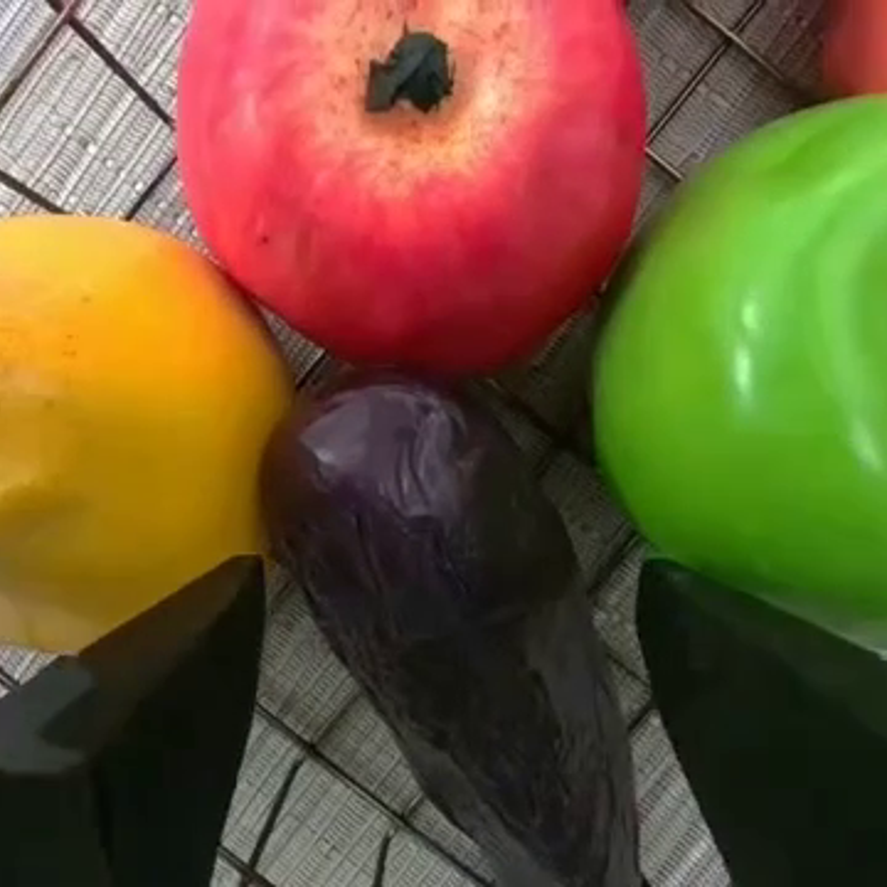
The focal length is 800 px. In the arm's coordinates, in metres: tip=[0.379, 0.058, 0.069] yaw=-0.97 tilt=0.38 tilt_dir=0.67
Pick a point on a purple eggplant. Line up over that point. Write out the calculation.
Purple eggplant: at (447, 592)
Spot straight below the gripper: (455, 590)
Error right in the picture ≈ -0.002 m
Error up in the picture ≈ 0.000 m
Picture right, in the arm's axes = (cos(yaw), sin(yaw)) = (cos(-0.97), sin(-0.97)) = (0.565, -0.825)
Picture up, in the arm's axes = (-sin(yaw), cos(yaw)) = (0.825, 0.565)
Move = error right × picture right + error up × picture up = -0.002 × (0.565, -0.825) + 0.000 × (0.825, 0.565) = (-0.001, 0.002) m
Goal = tip + move = (0.379, 0.058) + (-0.001, 0.002) = (0.378, 0.060) m
Length of the move = √((-0.001)² + 0.002²) = 0.002 m
Already lined up (within 0.02 m)? 0.002 < 0.02, so yes
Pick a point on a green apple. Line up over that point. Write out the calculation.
Green apple: at (868, 346)
Spot straight below the gripper: (455, 590)
Error right in the picture ≈ 0.045 m
Error up in the picture ≈ 0.030 m
Picture right, in the arm's axes = (cos(yaw), sin(yaw)) = (cos(-0.97), sin(-0.97)) = (0.565, -0.825)
Picture up, in the arm's axes = (-sin(yaw), cos(yaw)) = (0.825, 0.565)
Move = error right × picture right + error up × picture up = 0.045 × (0.565, -0.825) + 0.030 × (0.825, 0.565) = (0.050, -0.020) m
Goal = tip + move = (0.379, 0.058) + (0.050, -0.020) = (0.429, 0.038) m
Length of the move = √(0.050² + (-0.020)²) = 0.054 m
Already lined up (within 0.02 m)? 0.054 ≥ 0.02, so no
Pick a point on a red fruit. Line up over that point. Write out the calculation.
Red fruit: at (412, 161)
Spot straight below the gripper: (455, 590)
Error right in the picture ≈ -0.007 m
Error up in the picture ≈ 0.054 m
Picture right, in the arm's axes = (cos(yaw), sin(yaw)) = (cos(-0.97), sin(-0.97)) = (0.565, -0.825)
Picture up, in the arm's axes = (-sin(yaw), cos(yaw)) = (0.825, 0.565)
Move = error right × picture right + error up × picture up = -0.007 × (0.565, -0.825) + 0.054 × (0.825, 0.565) = (0.041, 0.036) m
Goal = tip + move = (0.379, 0.058) + (0.041, 0.036) = (0.420, 0.094) m
Length of the move = √(0.041² + 0.036²) = 0.055 m
Already lined up (within 0.02 m)? 0.055 ≥ 0.02, so no
